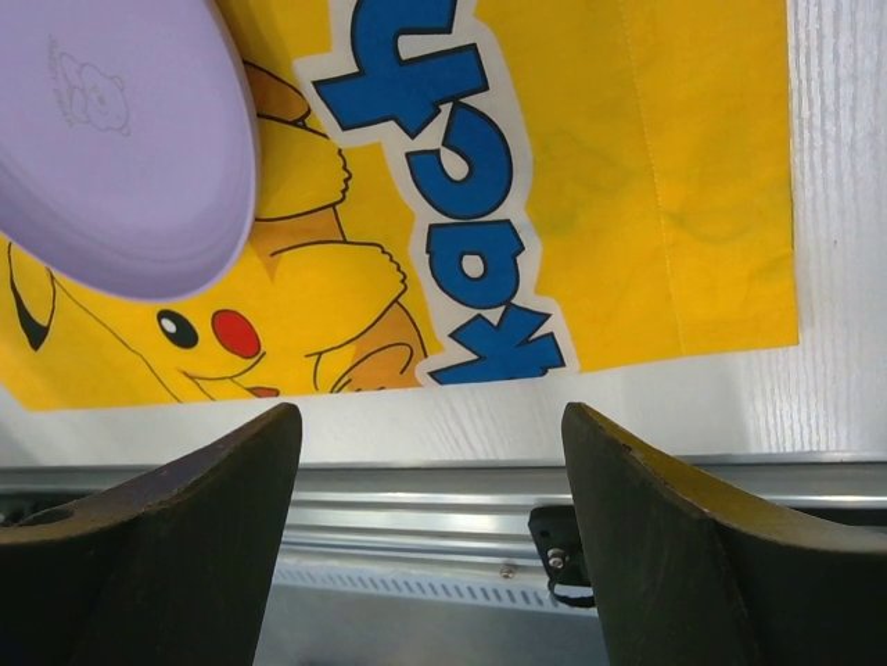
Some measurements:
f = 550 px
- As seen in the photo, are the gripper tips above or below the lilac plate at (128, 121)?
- Below.
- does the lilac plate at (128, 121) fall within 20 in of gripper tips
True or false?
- True.
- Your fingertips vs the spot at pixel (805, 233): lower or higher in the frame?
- Lower.
